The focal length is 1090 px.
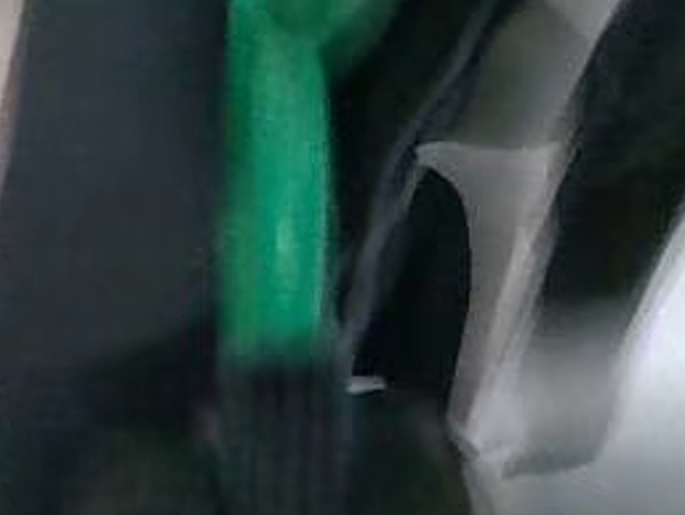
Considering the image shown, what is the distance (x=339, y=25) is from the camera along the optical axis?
0.088 meters

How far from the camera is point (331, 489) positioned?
72 mm

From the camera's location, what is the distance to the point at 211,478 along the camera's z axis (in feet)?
0.238

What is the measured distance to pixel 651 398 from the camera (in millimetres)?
839

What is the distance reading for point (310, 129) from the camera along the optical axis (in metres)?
0.085

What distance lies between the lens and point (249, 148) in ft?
0.278

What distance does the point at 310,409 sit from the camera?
7.5 cm
